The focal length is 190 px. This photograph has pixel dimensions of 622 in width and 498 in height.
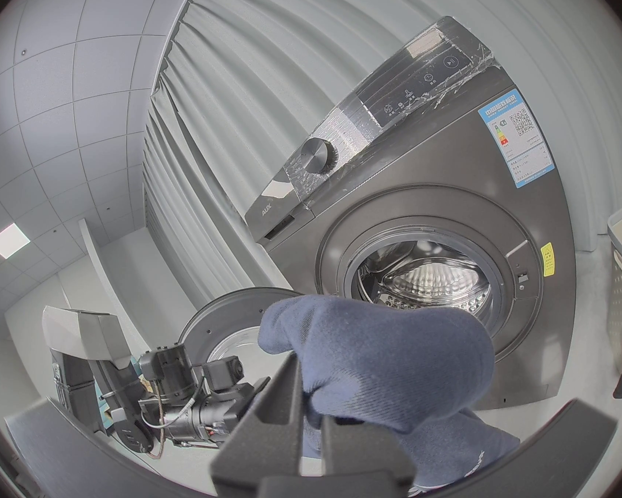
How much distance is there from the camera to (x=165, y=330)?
284.0 centimetres

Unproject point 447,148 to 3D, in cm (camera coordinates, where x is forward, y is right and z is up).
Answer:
(19.8, 17.6, 13.0)

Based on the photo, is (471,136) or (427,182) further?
(427,182)

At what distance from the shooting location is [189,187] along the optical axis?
4.377 feet

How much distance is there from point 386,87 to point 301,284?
0.450 meters

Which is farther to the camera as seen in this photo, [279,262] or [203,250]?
[203,250]

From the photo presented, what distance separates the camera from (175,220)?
178.6 cm

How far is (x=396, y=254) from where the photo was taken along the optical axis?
0.625 m

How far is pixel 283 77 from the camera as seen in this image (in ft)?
2.371

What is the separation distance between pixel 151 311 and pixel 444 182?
14.123ft

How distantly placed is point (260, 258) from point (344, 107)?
4.011ft

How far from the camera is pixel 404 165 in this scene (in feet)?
0.785

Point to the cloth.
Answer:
[388,364]

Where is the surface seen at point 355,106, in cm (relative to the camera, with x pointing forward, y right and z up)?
(23.7, 6.5, 20.8)

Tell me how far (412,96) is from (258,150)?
0.994 metres

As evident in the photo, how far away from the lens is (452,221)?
0.244 m

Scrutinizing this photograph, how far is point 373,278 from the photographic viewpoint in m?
0.696

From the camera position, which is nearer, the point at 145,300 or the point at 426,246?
the point at 426,246
